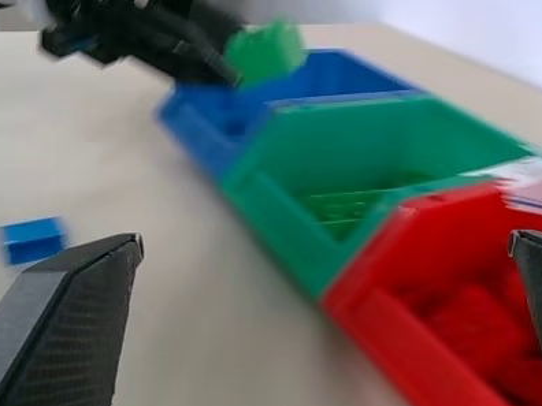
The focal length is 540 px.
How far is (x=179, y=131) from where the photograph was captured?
400 millimetres

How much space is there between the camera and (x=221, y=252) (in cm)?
33.2

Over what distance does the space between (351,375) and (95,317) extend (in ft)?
0.648

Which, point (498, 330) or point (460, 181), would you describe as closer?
point (498, 330)

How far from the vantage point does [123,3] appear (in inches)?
11.63

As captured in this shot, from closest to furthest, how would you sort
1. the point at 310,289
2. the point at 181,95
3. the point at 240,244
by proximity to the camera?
1. the point at 310,289
2. the point at 240,244
3. the point at 181,95

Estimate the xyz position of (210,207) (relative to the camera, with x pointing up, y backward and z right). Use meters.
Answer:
(-0.003, -0.376, -0.041)

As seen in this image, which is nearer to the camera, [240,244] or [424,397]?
[424,397]

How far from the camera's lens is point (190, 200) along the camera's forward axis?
381mm

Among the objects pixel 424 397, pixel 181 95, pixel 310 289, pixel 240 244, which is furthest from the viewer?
pixel 181 95

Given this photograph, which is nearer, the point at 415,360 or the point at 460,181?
the point at 415,360

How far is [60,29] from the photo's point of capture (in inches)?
12.09

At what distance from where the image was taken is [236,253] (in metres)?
0.331

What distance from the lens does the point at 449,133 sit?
1.275ft

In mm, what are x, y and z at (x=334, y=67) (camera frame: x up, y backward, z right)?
(122, -486, 58)

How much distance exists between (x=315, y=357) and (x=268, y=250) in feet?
0.293

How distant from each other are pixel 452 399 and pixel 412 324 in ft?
0.116

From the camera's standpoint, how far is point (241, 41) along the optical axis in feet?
0.991

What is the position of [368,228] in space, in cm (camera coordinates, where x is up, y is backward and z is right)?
(-1.3, -26.3, 4.8)

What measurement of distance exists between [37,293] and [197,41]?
0.780 feet

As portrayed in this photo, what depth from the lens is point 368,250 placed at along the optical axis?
259 mm

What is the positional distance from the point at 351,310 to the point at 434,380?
5.2 cm

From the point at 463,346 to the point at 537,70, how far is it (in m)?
0.651
